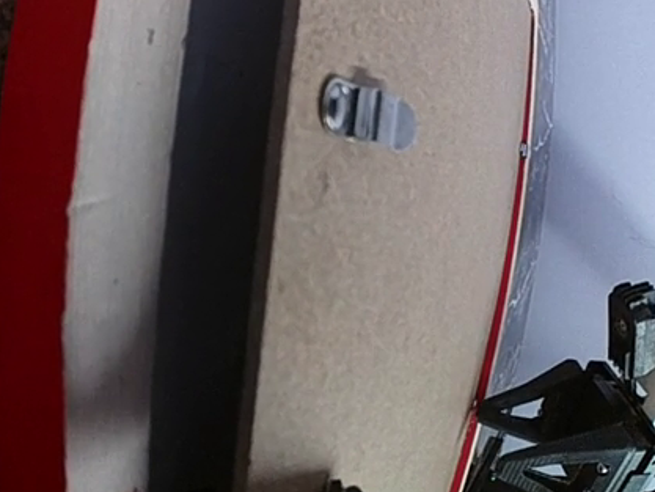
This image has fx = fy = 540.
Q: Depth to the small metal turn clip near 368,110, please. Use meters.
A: 0.097 m, roughly.
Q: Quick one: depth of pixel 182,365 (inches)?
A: Approximately 3.1 in.
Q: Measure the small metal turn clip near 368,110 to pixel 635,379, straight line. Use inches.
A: Straight line: 11.5 in.
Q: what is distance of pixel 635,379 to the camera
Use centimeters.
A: It's about 29.5 cm away.
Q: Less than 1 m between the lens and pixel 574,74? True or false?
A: true
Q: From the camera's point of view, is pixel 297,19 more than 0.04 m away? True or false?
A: true
